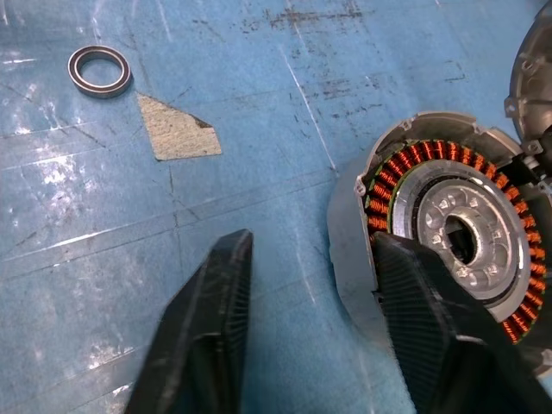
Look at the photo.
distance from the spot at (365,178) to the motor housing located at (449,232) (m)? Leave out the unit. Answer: 0.035
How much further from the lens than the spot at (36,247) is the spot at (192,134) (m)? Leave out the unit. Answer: 0.028
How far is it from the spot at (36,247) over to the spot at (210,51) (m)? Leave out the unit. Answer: 0.101
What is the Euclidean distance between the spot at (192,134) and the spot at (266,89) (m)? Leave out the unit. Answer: 0.041
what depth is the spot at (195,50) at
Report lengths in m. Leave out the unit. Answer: 0.143
